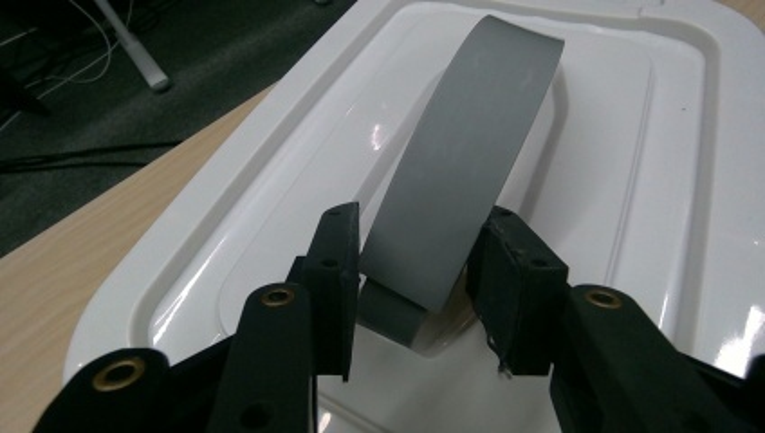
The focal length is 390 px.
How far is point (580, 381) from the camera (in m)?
0.07
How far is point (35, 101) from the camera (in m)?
1.21
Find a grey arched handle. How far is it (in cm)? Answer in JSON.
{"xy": [470, 145], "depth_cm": 9.5}
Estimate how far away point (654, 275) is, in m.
0.14
